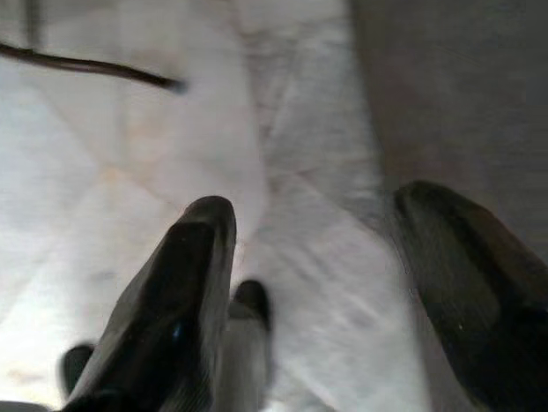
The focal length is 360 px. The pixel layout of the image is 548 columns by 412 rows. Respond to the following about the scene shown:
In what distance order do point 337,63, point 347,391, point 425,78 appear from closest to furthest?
point 425,78
point 347,391
point 337,63

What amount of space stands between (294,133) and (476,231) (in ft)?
2.07

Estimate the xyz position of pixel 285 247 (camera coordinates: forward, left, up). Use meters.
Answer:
(0.654, -0.020, -0.075)

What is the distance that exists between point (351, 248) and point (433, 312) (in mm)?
585

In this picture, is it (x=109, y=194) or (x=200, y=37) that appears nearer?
(x=109, y=194)

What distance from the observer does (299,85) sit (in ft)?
2.36

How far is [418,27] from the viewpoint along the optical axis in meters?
0.32

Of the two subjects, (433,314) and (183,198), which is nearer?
(433,314)

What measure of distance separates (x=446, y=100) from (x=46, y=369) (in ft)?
2.45

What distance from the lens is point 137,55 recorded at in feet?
2.54

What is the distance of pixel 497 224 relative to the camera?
0.07m

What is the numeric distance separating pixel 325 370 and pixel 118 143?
0.57 meters

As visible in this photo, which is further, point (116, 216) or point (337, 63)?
point (337, 63)

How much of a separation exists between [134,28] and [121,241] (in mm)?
488

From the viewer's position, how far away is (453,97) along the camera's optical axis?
299 mm

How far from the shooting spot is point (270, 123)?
2.260 feet

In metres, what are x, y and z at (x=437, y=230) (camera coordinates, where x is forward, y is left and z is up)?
(0.077, -0.035, -0.005)

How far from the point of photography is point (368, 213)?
2.174ft

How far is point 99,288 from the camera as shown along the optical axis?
25.40 inches

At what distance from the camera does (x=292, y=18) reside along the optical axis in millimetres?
782

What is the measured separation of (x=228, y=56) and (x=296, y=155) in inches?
10.88

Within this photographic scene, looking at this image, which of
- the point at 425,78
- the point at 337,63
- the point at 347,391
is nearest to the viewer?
the point at 425,78

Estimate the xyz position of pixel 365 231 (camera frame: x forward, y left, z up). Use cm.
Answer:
(65.8, -16.8, -4.7)
